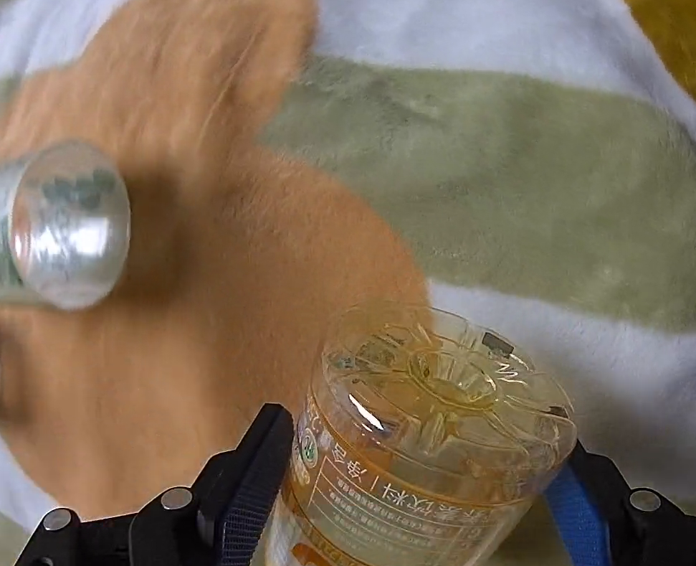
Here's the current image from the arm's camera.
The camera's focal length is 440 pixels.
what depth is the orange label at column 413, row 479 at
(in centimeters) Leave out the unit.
7.5
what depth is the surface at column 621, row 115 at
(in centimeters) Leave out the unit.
13.2
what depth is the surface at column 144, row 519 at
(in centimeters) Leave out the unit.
6.9
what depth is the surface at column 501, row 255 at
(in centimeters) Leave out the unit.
14.2
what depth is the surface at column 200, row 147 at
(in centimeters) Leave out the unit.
17.0
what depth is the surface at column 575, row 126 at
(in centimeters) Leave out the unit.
13.6
